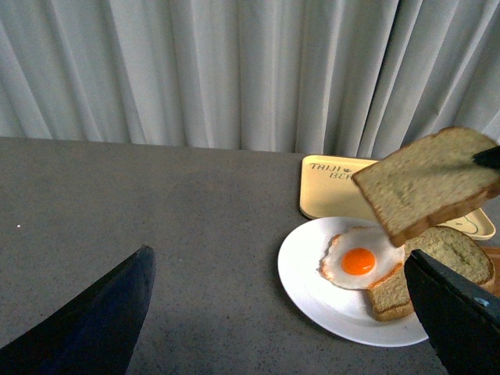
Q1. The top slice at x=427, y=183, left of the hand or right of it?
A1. That's right.

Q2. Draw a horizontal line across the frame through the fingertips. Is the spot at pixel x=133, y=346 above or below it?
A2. In the frame, the spot at pixel x=133, y=346 is below the fingertips.

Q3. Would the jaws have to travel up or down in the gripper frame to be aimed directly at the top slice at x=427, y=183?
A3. Shift down.

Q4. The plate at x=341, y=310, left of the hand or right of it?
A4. That's right.

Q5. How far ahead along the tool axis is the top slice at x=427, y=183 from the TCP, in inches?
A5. Roughly 8.7 inches ahead of the tips.

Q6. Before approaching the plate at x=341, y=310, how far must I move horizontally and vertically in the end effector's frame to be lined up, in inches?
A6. Shift 3.8 inches to the right and 8.9 inches down.

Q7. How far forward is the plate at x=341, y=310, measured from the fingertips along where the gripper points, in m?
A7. 0.164 metres more.

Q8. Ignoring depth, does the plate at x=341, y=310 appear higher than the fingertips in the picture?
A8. No.

